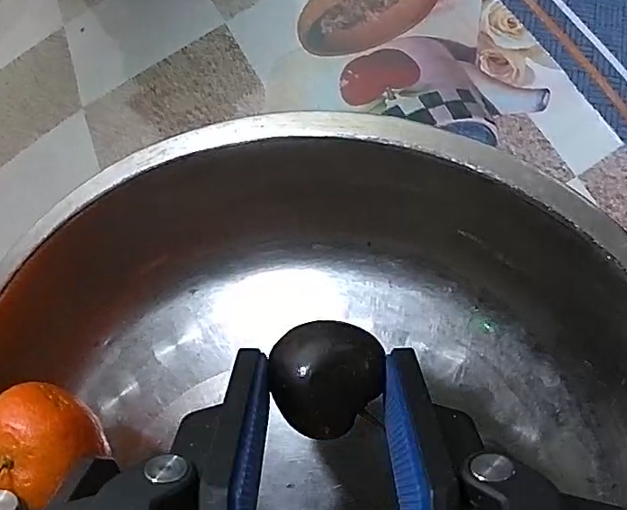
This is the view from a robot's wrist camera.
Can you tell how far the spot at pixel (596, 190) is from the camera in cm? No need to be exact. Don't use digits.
fifteen centimetres
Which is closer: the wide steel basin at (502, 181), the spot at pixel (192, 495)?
the spot at pixel (192, 495)
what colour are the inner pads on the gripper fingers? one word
Blue
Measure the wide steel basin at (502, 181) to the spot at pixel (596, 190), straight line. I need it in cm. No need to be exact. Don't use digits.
five centimetres
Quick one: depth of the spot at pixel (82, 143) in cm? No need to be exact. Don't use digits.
twenty centimetres
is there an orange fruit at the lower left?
Yes, there is.
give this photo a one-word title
Grasping
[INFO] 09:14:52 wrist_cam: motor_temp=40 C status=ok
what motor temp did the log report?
The log reported a motor temperature of 40 C.
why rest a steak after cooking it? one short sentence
Resting helps the meat hold on to its juices when it's cut.
